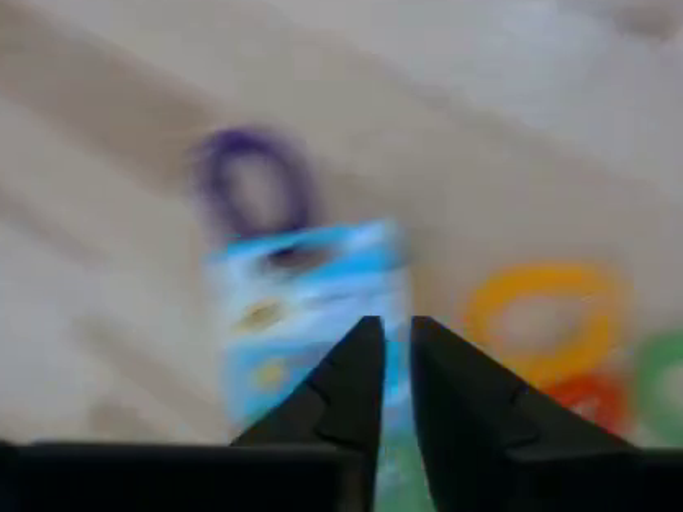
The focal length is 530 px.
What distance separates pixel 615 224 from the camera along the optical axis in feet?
0.599

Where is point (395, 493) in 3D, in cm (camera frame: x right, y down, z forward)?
(1.9, 8.4, 19.0)

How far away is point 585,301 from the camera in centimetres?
18.8

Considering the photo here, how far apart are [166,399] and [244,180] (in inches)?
4.41

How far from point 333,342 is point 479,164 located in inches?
3.32

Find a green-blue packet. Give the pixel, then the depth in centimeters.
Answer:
[308,313], 19.4 centimeters

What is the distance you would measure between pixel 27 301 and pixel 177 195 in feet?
0.357

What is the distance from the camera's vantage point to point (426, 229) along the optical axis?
204 millimetres

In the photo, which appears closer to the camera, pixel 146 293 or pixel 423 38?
pixel 423 38

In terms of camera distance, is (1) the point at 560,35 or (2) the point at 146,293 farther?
(2) the point at 146,293

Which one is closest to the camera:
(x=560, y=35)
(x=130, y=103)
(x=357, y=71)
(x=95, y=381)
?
(x=560, y=35)

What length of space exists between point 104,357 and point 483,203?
7.68 inches

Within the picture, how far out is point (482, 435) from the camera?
0.065m

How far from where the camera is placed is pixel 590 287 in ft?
0.614

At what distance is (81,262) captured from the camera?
26.1 centimetres

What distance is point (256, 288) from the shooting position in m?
0.201

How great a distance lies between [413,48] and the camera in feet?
0.648

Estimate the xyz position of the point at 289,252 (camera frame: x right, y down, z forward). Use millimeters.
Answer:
(-19, -1, 196)
